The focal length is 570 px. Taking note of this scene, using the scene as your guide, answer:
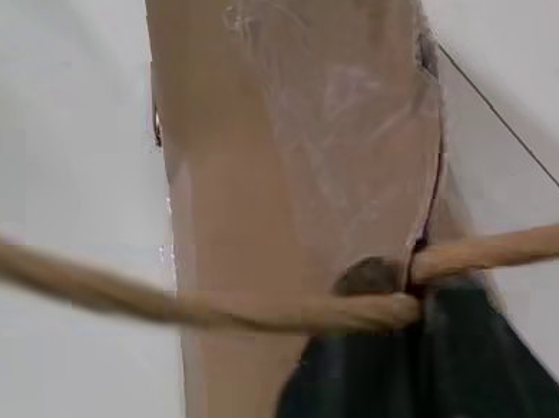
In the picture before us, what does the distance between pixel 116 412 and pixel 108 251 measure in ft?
0.174

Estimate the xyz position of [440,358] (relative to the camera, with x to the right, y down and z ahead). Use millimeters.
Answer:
(19, 17, 64)

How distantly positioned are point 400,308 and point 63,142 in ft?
0.580

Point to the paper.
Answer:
(240, 193)

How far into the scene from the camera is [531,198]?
22.6 cm

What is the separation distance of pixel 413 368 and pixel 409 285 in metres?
0.012

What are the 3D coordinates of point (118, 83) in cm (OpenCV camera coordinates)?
(-6.2, -4.9, 22.9)

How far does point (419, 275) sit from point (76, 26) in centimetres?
20.9

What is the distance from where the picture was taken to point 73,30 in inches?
9.36

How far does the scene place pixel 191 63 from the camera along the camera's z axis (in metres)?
0.176

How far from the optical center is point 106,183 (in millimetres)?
211

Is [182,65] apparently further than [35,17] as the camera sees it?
No

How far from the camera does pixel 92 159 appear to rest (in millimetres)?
214

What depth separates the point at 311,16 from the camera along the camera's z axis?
0.126 meters

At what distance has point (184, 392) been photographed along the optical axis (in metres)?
0.175

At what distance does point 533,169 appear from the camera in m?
0.232
